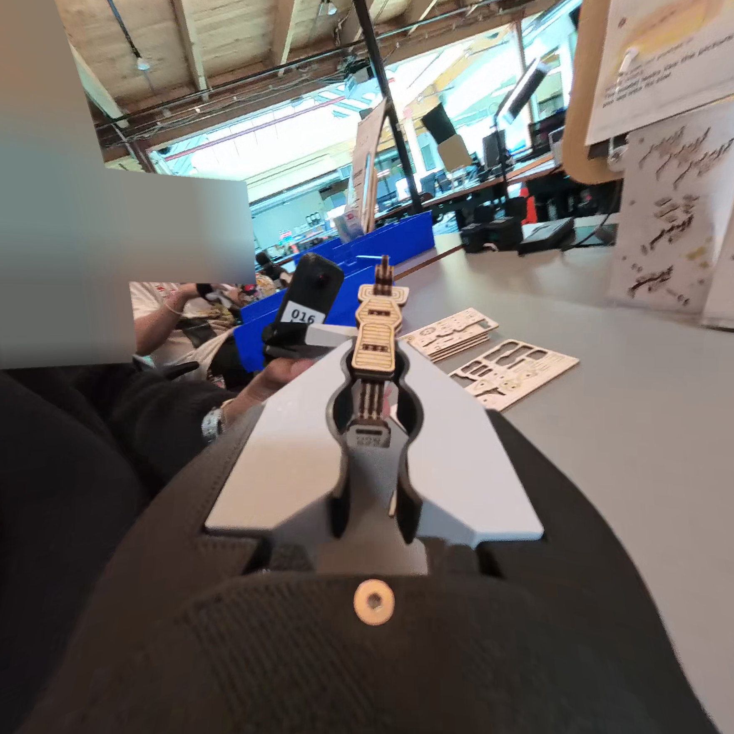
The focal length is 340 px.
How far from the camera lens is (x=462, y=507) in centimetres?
6.7

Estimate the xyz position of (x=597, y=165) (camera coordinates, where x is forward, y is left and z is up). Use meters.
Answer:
(0.357, -0.248, 0.215)

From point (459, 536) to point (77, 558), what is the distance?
0.920 ft

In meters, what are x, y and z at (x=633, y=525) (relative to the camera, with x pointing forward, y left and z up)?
(0.169, -0.138, -0.083)

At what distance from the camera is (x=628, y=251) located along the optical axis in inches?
12.95

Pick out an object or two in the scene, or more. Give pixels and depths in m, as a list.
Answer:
- grey tabletop (624, 403): 0.240 m
- cut-out sheet (518, 373): 0.317 m

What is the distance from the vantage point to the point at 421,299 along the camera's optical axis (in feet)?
2.11

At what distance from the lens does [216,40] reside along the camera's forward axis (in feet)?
14.43

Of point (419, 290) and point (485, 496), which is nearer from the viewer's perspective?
point (485, 496)

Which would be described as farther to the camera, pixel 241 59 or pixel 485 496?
pixel 241 59

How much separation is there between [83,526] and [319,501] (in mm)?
273

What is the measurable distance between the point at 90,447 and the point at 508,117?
249.9cm

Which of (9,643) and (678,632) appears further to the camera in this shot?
(9,643)

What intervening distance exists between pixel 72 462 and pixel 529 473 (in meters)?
0.33

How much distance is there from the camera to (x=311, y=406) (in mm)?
94

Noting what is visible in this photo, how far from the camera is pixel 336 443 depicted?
0.08 meters

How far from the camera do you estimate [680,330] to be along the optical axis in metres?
0.28

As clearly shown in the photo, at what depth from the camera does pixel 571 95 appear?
1.229 feet
